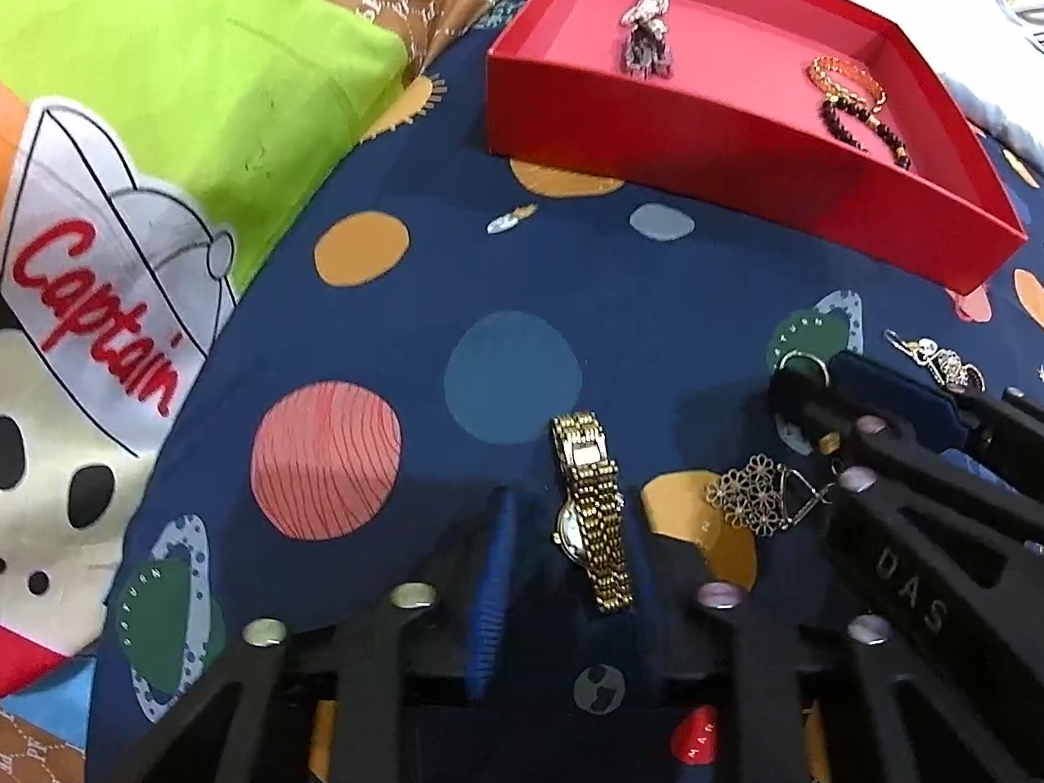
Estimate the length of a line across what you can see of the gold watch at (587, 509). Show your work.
Real span ≈ 5.5 cm
Opposite edges: (577, 411), (598, 610)
Span in pixels = √((598 - 577)² + (610 - 411)²) = 200 px
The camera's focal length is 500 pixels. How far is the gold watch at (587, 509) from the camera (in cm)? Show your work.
Depth = focal length · real span / span in pixels = 500 · 5.5 / 200 = 13.8 cm
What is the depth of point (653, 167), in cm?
18.2
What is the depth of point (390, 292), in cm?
16.0
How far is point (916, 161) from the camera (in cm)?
23.2
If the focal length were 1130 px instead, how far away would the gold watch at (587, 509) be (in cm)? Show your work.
Depth = focal length · real span / span in pixels = 1130 · 5.5 / 200 = 31.1 cm
